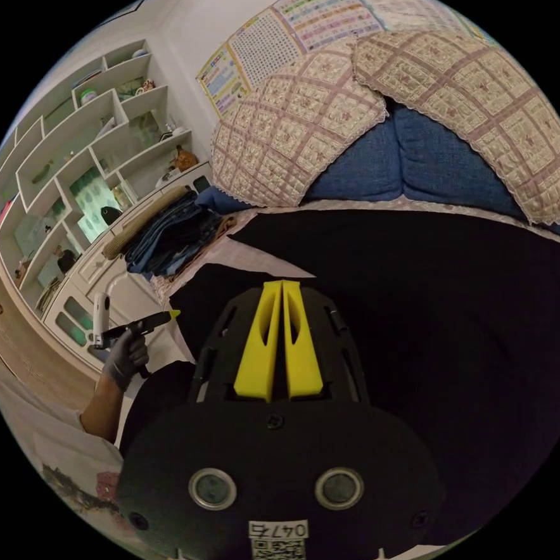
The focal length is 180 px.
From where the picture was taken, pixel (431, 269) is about 11.5 in away.
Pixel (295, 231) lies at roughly 24.9 in from the camera.
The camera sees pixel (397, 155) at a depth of 18.6 in.
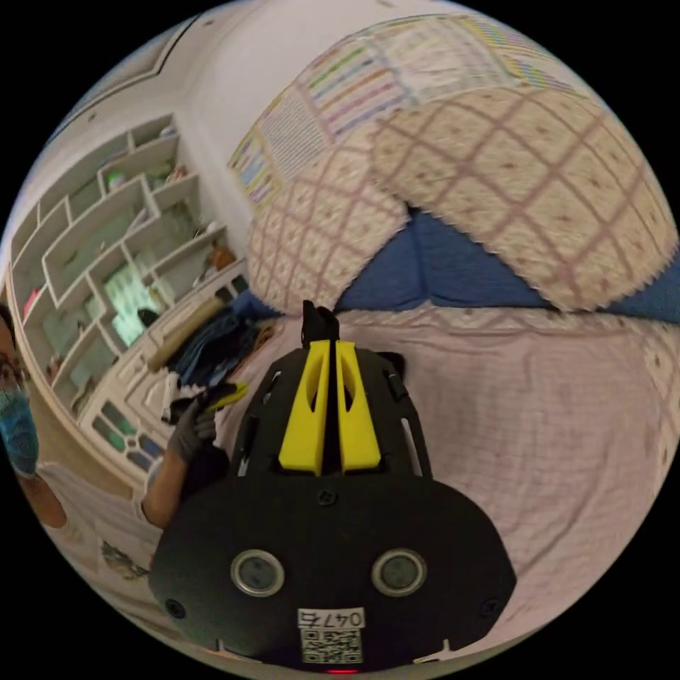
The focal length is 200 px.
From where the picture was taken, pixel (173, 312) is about 57.8 in away.
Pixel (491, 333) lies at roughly 18.8 in from the camera.
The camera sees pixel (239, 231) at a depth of 66.8 in.
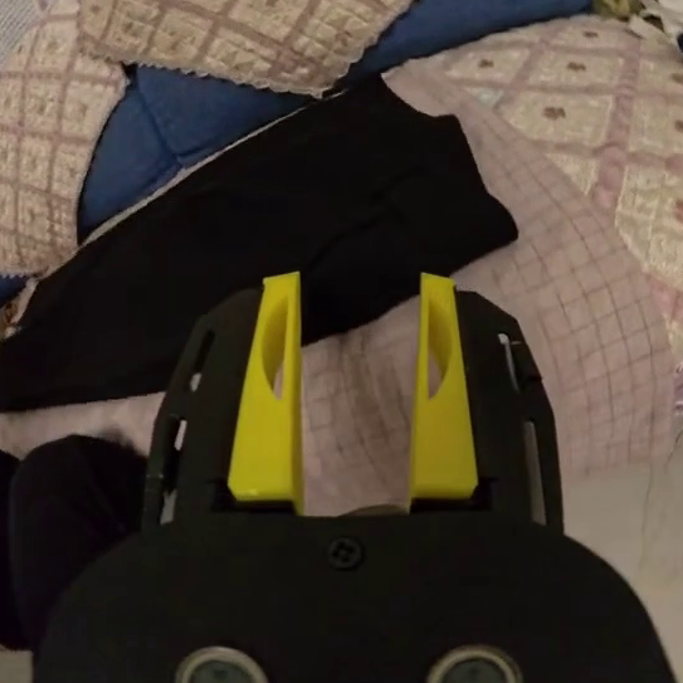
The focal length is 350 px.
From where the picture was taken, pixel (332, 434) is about 13.2 in away.
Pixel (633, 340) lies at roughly 9.8 in from the camera.
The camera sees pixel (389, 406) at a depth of 12.5 in.
